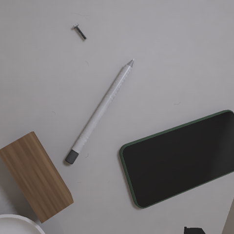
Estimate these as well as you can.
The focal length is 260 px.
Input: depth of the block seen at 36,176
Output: 0.237 m.
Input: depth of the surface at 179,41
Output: 0.323 m.
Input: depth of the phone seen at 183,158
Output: 0.307 m.
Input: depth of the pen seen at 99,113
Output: 0.283 m.
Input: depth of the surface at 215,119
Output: 0.321 m.
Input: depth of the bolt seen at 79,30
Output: 0.286 m.
